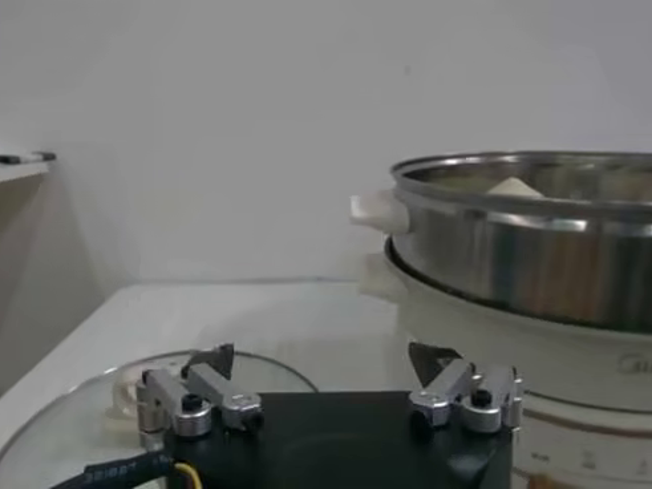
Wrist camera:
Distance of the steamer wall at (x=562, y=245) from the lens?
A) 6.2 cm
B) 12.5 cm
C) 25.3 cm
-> C) 25.3 cm
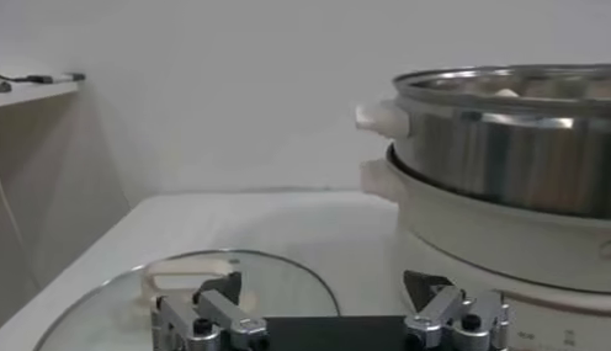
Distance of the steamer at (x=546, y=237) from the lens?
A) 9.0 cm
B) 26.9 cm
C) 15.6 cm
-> B) 26.9 cm
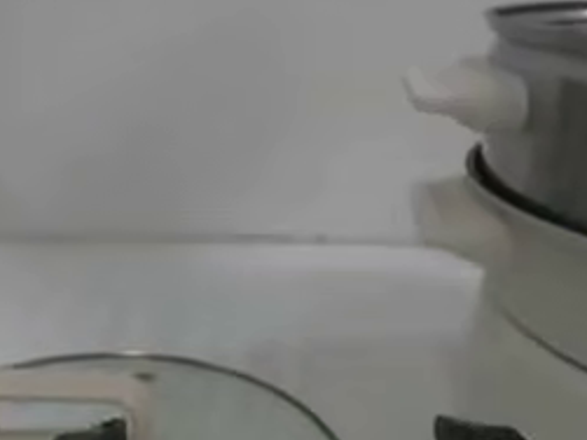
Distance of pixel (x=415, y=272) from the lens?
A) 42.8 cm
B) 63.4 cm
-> B) 63.4 cm
